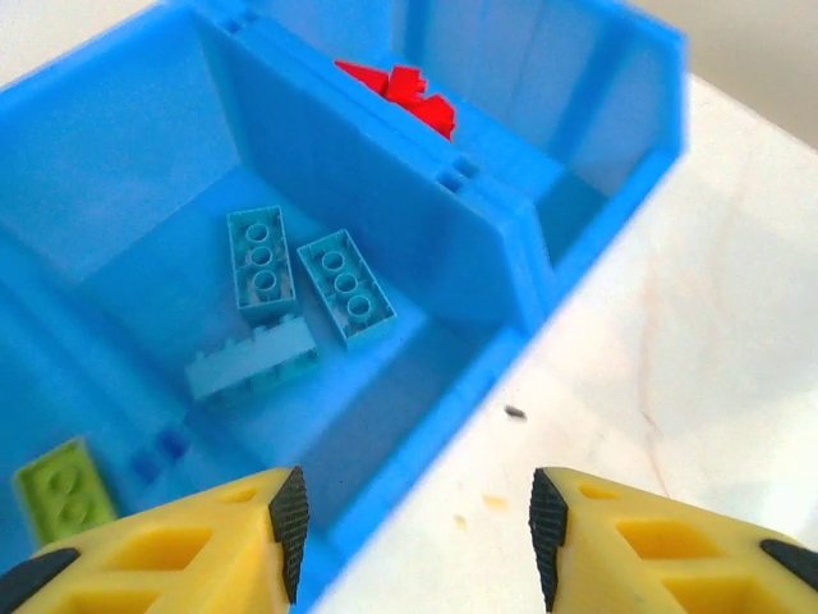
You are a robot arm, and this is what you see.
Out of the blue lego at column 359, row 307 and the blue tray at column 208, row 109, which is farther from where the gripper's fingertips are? the blue tray
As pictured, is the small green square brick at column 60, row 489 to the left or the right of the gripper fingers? left
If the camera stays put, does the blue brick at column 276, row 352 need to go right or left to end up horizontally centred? right
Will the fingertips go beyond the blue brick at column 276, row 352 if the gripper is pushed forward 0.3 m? yep
